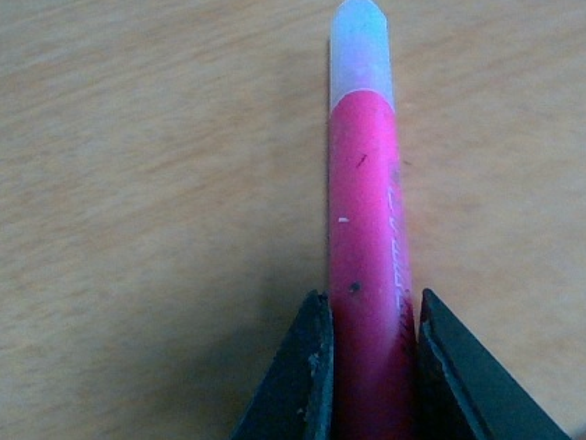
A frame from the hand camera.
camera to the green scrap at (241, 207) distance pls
I don't see any green scrap in this image.
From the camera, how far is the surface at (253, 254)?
122 millimeters
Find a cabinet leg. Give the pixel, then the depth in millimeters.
I don't see a cabinet leg.
